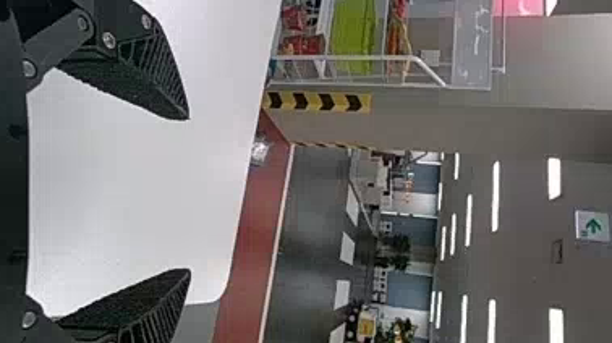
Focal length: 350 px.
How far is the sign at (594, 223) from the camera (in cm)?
272.5
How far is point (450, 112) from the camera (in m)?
2.329
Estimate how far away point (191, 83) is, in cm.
42.9
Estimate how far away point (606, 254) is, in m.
2.871
